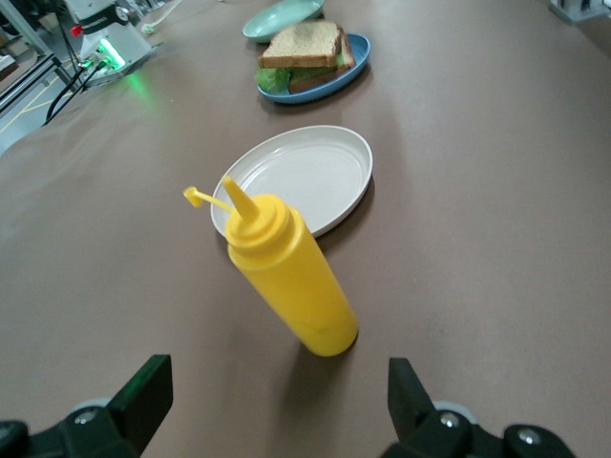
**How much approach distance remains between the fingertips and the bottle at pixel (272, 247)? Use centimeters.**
3.8

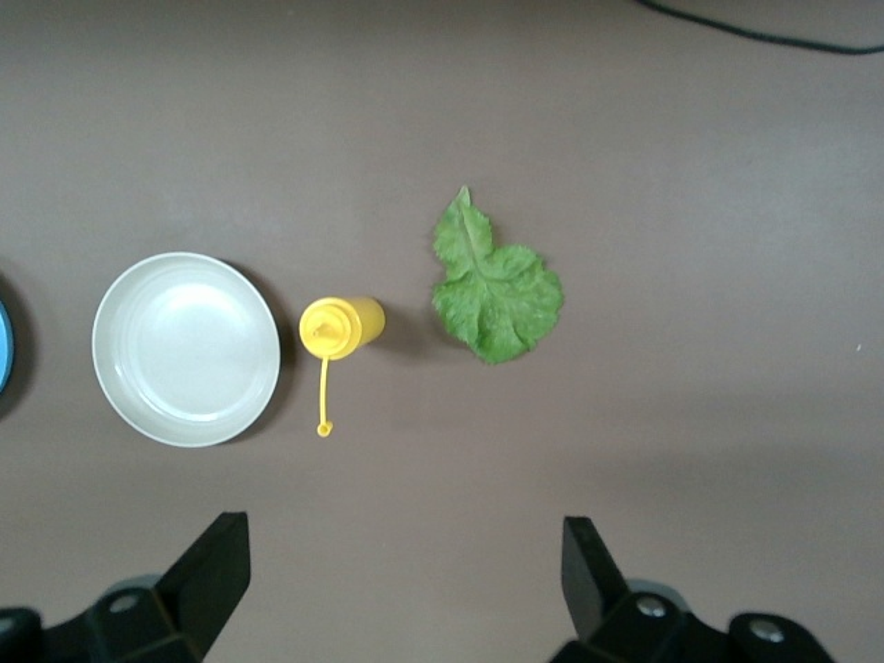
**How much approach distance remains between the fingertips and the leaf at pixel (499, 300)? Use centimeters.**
36.8

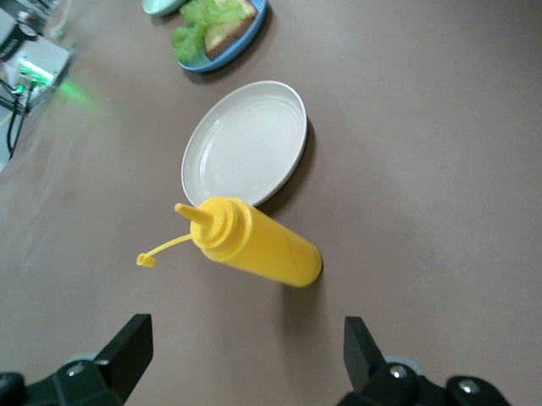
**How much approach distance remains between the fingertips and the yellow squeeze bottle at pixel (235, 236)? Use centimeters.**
5.8

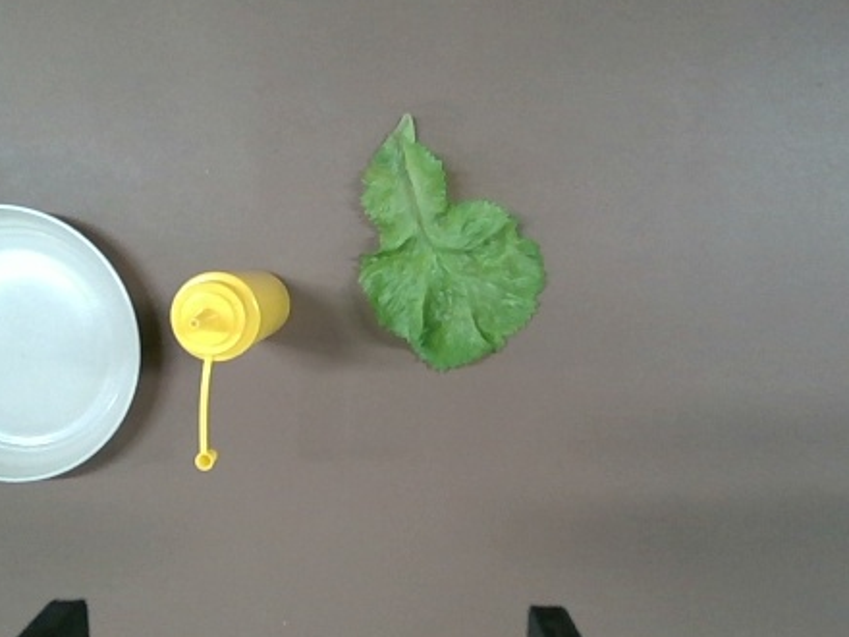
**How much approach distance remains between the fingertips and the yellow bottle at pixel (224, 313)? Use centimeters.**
22.8

